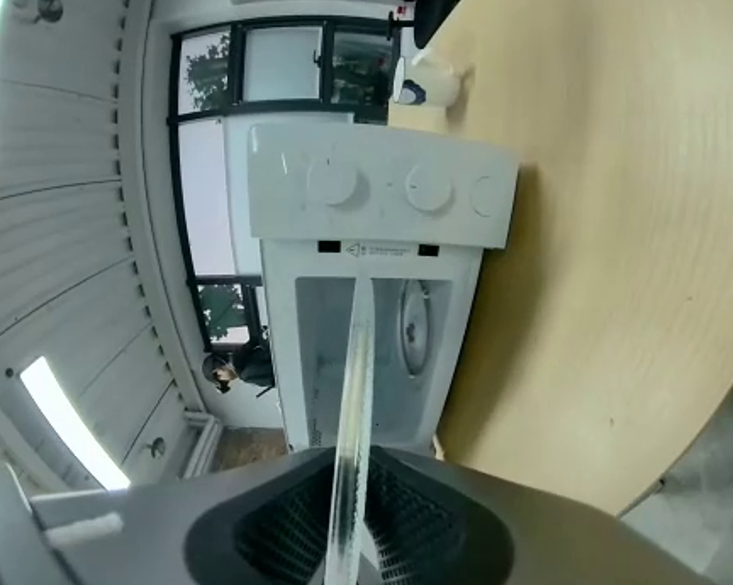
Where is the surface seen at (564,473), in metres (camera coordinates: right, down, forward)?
(0.164, 0.141, 0.147)

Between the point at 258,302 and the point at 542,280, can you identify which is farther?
the point at 258,302

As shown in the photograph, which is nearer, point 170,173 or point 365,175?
point 365,175

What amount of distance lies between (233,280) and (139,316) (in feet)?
3.326

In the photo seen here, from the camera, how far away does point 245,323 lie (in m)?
2.761

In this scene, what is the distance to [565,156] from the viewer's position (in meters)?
0.169

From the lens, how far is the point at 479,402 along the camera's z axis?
290mm

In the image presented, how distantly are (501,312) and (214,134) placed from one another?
9.265 ft

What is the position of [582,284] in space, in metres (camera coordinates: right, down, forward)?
(0.161, -0.011, 0.161)

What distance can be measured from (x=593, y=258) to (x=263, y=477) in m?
0.231

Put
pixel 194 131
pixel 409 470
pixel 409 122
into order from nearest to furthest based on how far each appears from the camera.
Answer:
pixel 409 470
pixel 409 122
pixel 194 131

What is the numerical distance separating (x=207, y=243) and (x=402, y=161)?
279.7 cm

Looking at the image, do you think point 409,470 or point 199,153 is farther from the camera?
point 199,153

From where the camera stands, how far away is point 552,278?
7.57 inches

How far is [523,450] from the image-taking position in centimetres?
20.0

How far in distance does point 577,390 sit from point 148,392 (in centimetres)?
312.1

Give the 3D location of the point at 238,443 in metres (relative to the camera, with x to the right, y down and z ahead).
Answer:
(-1.701, 1.952, 2.782)

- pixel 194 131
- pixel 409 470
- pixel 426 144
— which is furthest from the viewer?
pixel 194 131

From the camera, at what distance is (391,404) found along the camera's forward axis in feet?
1.548

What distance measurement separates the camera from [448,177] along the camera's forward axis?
0.679 feet

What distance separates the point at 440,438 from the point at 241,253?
8.514 feet

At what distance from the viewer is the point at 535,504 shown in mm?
50

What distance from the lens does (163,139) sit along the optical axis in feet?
6.305
